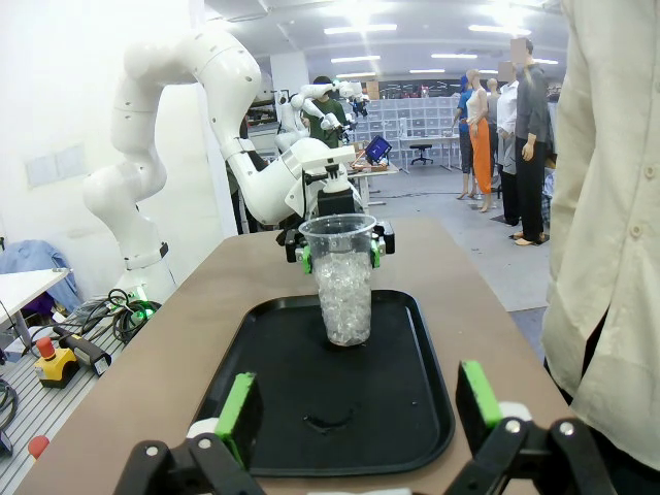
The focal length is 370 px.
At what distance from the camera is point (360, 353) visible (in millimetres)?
461

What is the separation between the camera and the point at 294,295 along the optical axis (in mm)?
639

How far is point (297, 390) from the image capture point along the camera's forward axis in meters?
0.407

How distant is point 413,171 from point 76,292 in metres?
5.129

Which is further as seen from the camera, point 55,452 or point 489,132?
point 489,132

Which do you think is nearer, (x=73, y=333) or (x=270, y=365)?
(x=270, y=365)

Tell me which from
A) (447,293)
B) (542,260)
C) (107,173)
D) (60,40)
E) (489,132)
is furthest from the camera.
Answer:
(489,132)

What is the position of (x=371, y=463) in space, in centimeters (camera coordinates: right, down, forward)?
(3.7, 18.5, 29.7)

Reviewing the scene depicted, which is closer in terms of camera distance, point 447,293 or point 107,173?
point 447,293

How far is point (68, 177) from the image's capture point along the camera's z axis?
1.870 meters

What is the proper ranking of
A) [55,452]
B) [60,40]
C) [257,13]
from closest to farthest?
[55,452]
[60,40]
[257,13]

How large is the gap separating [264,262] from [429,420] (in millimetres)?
551

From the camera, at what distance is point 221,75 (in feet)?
1.874

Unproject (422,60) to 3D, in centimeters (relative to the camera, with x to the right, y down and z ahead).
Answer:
(146.5, -316.4, 520.0)

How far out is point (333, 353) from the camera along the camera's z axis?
1.533ft

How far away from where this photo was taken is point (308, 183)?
534 mm

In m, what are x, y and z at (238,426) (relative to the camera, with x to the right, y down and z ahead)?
(-0.030, 0.055, 0.109)

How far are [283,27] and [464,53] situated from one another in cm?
298.4

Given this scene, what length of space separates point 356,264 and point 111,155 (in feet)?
6.568

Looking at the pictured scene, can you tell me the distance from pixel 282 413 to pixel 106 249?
2.170 metres

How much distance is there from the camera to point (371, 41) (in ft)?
16.734

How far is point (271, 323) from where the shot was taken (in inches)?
22.01

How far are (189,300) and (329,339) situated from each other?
328mm
